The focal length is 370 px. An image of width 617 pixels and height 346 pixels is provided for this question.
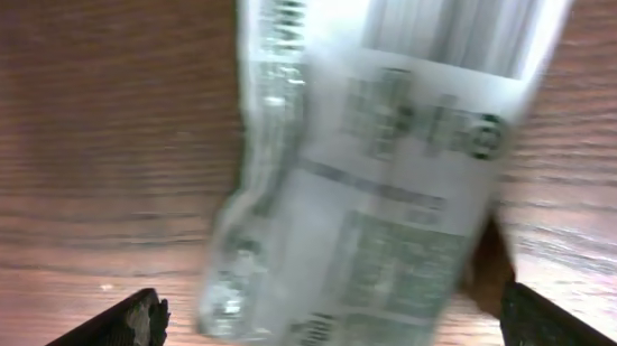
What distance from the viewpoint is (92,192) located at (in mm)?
118

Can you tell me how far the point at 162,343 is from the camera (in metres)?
0.085

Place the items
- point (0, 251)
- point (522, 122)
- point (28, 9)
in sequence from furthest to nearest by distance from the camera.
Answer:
point (0, 251) > point (28, 9) > point (522, 122)

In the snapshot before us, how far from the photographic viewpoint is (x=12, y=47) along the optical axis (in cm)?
11.0

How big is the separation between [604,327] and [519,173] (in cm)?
4.8

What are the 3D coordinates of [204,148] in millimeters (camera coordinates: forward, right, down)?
(104, -29, -7)

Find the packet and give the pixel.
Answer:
[376, 166]

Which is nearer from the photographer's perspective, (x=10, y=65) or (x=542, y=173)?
(x=542, y=173)

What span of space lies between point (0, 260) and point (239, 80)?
0.385ft

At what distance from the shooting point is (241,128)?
10.0cm

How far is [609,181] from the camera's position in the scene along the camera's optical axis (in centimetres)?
8.3

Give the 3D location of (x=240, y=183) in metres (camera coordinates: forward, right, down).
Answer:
(0.105, -0.019, 0.003)

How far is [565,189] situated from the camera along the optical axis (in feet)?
0.281

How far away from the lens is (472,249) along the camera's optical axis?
3.72 inches

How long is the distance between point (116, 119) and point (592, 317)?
0.468 feet

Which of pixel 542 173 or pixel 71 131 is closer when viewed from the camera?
pixel 542 173

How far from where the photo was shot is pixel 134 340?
0.073 metres

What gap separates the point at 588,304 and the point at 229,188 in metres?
0.101
